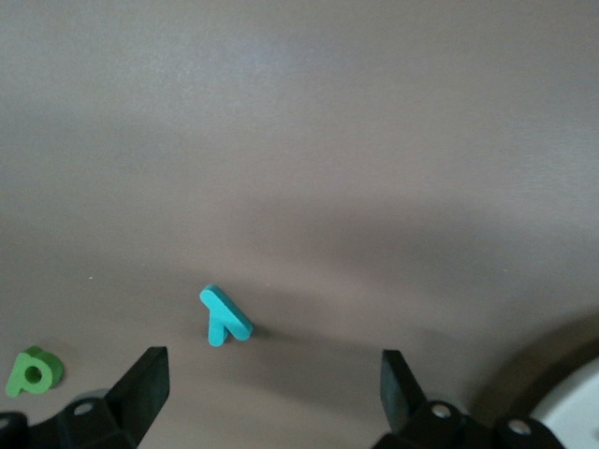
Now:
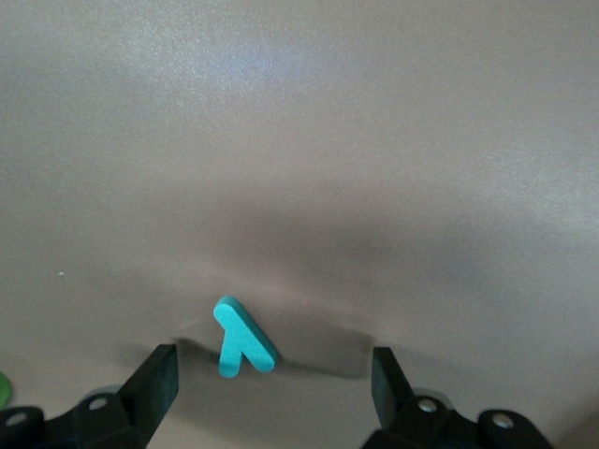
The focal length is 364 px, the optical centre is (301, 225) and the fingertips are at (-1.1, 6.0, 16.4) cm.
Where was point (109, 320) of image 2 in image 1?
[126, 308]
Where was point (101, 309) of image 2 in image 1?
[120, 300]
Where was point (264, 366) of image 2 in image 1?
[242, 335]
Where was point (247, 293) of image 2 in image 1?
[226, 281]
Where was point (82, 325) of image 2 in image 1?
[108, 315]
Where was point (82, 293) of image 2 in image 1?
[106, 290]
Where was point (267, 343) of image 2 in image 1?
[243, 318]
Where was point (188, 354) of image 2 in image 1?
[184, 327]
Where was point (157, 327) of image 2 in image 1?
[160, 310]
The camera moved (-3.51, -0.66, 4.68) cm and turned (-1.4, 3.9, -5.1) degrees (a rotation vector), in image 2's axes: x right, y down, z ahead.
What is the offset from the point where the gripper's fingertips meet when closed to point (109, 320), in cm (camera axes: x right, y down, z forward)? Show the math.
Match in image 1: (126, 308)
Lens distortion: small
With the camera's turn undone = (126, 308) rotated by (1.4, -3.9, 5.1) degrees = (89, 284)
Shift in y = 284 - 320 = -36 px
Pixels from centre = 284 - 225 = 59 px
Depth = (focal length * move down - pixels from centre * move ahead) / shift = (364 * (-0.66) - 59 * 4.68) / (-36) = (-240.24 - 276.12) / (-36) = -516.36 / (-36) = 14.3 cm
Right of the camera = (x - centre x) * depth / focal length = (109 - 301) * 14.3 / 364 = -7.5 cm
Down from the camera = (y - centre y) * depth / focal length = (320 - 225) * 14.3 / 364 = 3.7 cm
Offset = (right, down, depth) - fingertips = (-7.5, 3.7, 14.3) - (-1.1, 6.0, 16.4) = (-6.4, -2.3, -2.1) cm
Between the fingers? no
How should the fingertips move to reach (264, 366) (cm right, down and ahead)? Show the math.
Match in image 1: (242, 335)
Lens distortion: small
With the camera's turn undone = (242, 335) rotated by (1.4, -3.9, 5.1) degrees = (207, 320)
Shift in x = 207 - 264 = -57 px
Pixels from centre = 207 - 301 = -94 px
Depth = (focal length * move right - pixels from centre * move ahead) / shift = (364 * (-3.51) - (-94) * 4.68) / (-57) = (-1277.64 - (-439.92)) / (-57) = -837.72 / (-57) = 14.7 cm
Right of the camera = (x - centre x) * depth / focal length = (264 - 301) * 14.7 / 364 = -1.5 cm
Down from the camera = (y - centre y) * depth / focal length = (366 - 225) * 14.7 / 364 = 5.7 cm
Offset = (right, down, depth) - fingertips = (-1.5, 5.7, 14.7) - (-1.1, 6.0, 16.4) = (-0.4, -0.3, -1.7) cm
Between the fingers? yes
